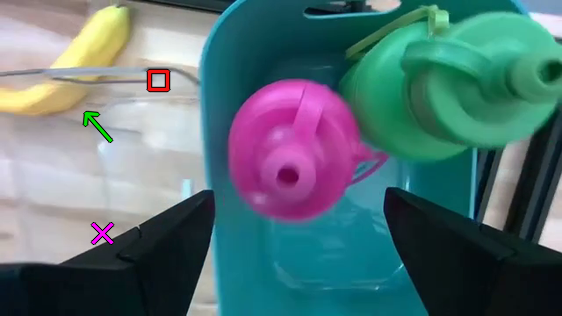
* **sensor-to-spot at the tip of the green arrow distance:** 0.300 metres
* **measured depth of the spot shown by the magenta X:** 0.319 metres
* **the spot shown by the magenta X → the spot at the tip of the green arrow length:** 0.134 metres
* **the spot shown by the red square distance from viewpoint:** 0.290 metres
